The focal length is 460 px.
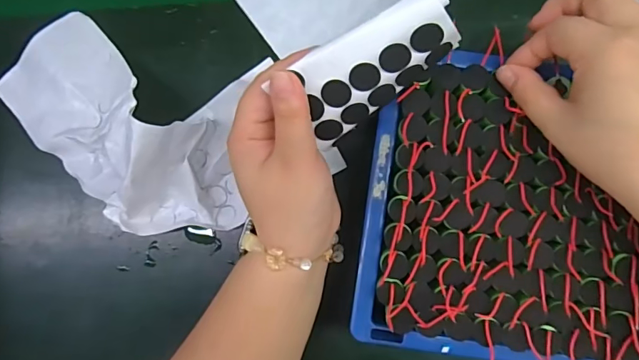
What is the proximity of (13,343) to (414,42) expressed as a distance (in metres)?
0.420

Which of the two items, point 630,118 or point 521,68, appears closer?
point 630,118

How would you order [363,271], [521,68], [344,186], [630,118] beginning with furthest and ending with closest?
1. [344,186]
2. [363,271]
3. [521,68]
4. [630,118]

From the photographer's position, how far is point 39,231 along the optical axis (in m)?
0.412

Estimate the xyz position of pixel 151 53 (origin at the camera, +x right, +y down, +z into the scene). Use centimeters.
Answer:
(-14.8, -11.3, 41.1)

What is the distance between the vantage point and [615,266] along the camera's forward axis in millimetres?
288

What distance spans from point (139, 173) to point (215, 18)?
0.153 m

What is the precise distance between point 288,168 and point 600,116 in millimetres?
171

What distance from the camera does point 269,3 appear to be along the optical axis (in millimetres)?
401

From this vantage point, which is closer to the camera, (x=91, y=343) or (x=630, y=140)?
(x=630, y=140)

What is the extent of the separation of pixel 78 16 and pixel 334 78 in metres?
0.281

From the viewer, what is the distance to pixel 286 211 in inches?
11.11

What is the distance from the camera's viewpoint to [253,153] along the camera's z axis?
0.281 m

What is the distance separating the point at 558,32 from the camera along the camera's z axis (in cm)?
25.5

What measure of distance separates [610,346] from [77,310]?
0.410m

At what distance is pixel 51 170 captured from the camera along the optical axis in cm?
40.9

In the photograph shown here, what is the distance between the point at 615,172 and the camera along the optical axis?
0.790 feet

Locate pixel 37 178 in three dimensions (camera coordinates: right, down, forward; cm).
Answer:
(-24.8, -0.2, 41.4)

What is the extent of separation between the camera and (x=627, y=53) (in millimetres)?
228

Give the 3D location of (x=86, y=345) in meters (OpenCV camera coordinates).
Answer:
(-0.204, 0.144, 0.414)

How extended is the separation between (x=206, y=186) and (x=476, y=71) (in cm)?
23.4

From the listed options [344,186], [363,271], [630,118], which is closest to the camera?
[630,118]

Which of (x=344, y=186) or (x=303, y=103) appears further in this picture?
(x=344, y=186)
